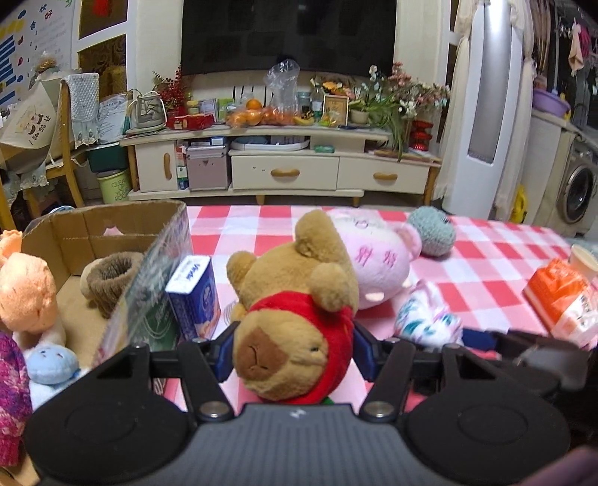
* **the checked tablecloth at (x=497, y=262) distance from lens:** 35.7 cm
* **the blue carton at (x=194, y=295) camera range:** 19.2 cm
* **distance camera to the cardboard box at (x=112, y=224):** 24.7 cm
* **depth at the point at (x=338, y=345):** 11.0 cm
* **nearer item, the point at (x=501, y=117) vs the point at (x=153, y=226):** the point at (x=153, y=226)
